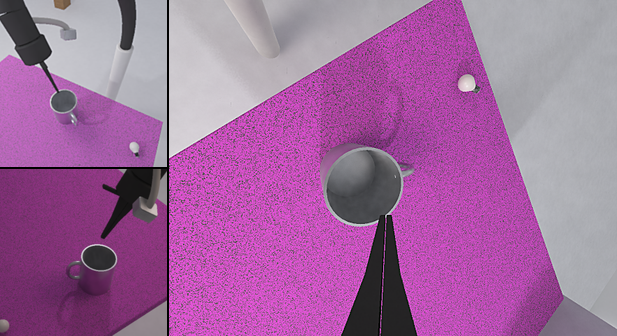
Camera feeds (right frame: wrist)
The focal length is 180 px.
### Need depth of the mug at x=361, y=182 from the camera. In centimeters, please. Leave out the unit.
30.1

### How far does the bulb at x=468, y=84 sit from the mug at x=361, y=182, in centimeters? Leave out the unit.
25.6

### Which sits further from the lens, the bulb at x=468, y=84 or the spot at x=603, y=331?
spot at x=603, y=331

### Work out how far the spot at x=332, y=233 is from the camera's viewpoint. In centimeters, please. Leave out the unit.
30.0

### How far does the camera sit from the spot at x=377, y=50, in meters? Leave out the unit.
0.279

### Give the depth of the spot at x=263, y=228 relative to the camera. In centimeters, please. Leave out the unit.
25.8

